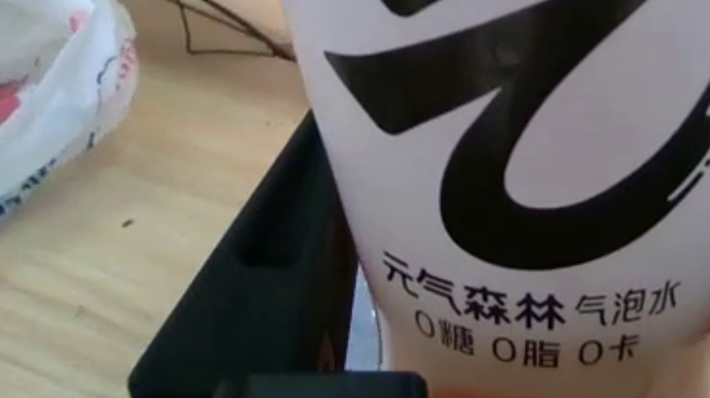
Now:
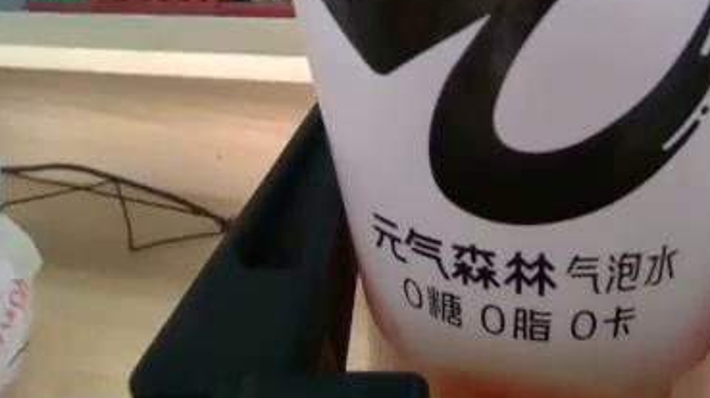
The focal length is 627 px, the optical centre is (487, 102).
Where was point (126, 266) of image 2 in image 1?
[186, 64]
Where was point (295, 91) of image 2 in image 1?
out of view
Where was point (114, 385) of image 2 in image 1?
[201, 155]
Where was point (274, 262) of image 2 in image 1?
on the gripper
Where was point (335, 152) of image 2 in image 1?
on the gripper
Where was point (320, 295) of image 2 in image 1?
on the gripper
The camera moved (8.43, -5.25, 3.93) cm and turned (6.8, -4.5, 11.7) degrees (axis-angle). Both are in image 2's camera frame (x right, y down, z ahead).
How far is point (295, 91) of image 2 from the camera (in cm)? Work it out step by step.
Match in image 1: out of view, so can't triangulate
Depth by eye ≈ 54.1 cm
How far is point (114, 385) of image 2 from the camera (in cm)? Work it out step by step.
Match in image 1: (201, 155)
Lens distortion: small
Without the rotation = (201, 155) rotated by (-6.8, 4.5, -11.7) degrees = (277, 280)
Shift in x = 277 - 114 = 163 px
Pixels from centre = 277 - 487 = -210 px
Depth = (focal length × move right - pixels from centre × move ahead) / shift = (627 × 8.43 - (-210) × 3.93) / 163 = (5285.61 - (-825.3)) / 163 = 6110.91 / 163 = 37.5 cm
